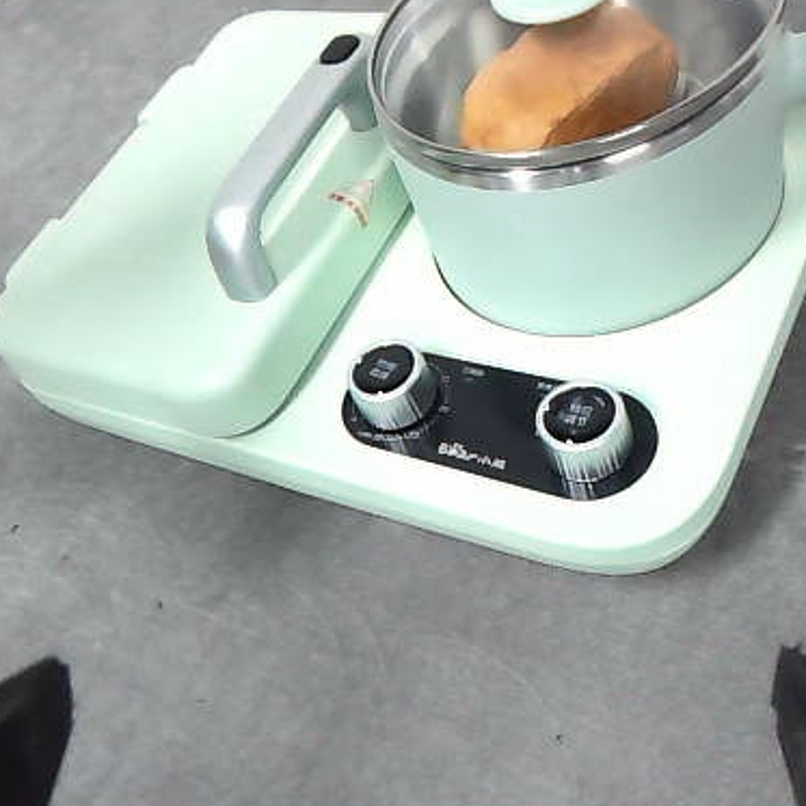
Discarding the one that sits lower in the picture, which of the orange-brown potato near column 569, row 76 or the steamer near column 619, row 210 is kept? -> the orange-brown potato
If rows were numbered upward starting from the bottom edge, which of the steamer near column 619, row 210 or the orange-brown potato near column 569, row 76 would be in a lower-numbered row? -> the steamer
